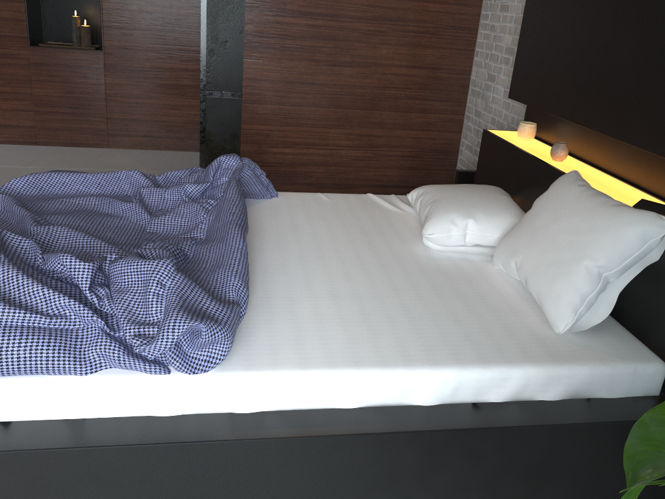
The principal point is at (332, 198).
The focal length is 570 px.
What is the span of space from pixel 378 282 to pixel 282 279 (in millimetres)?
327

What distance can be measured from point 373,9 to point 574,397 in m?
2.68

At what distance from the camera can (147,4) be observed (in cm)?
451

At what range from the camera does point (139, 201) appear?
219cm

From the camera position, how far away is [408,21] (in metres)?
3.67

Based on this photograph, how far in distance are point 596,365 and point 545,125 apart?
148 cm

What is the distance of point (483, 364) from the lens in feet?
5.10

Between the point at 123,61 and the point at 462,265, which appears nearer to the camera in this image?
the point at 462,265

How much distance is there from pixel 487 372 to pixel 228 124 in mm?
2692

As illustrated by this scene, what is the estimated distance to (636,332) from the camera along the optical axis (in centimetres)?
183

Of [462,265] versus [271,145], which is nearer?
[462,265]

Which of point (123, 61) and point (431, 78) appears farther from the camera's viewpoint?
point (123, 61)

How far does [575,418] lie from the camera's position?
5.02 feet

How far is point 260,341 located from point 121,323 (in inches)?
14.7

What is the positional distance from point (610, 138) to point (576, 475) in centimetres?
133

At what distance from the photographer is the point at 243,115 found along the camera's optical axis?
3.70 m

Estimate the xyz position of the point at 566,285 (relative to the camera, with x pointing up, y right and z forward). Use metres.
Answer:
(-0.26, 0.70, 1.72)

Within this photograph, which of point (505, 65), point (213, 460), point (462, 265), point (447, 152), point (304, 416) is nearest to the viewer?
point (213, 460)

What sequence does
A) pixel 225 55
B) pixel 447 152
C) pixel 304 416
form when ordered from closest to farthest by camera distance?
1. pixel 304 416
2. pixel 225 55
3. pixel 447 152

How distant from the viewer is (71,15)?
4785mm

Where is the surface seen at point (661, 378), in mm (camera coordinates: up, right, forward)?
(-516, 942, 1642)

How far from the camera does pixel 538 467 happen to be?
154 cm

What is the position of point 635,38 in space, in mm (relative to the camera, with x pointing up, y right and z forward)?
(566, 1070, 2027)
